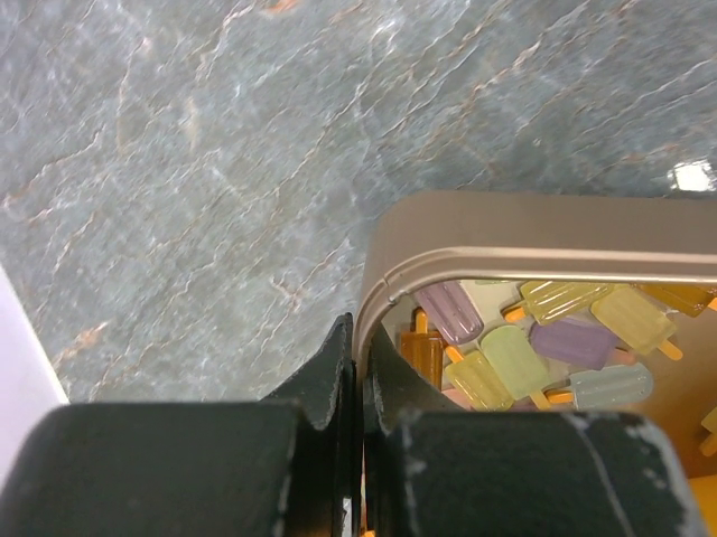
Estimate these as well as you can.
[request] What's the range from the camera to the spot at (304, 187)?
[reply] ~21.7 centimeters.
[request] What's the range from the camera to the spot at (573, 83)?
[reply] ~17.2 centimeters.
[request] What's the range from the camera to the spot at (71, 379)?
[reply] ~30.3 centimeters.
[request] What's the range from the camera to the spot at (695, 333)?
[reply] ~17.1 centimeters.
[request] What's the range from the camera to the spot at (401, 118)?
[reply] ~19.5 centimeters.
